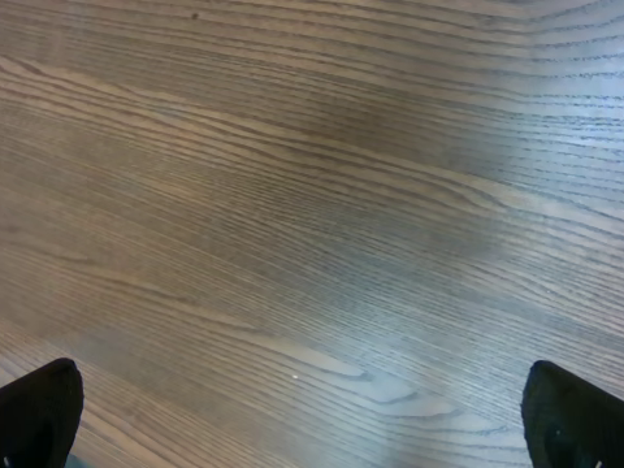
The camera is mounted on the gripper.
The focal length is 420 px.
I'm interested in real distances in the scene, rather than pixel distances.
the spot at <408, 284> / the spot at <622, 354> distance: 0.132 meters
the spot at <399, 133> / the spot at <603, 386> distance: 0.205 meters
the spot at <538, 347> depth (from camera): 0.276 meters
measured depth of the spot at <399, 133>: 0.270 meters
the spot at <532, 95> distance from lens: 0.241 meters
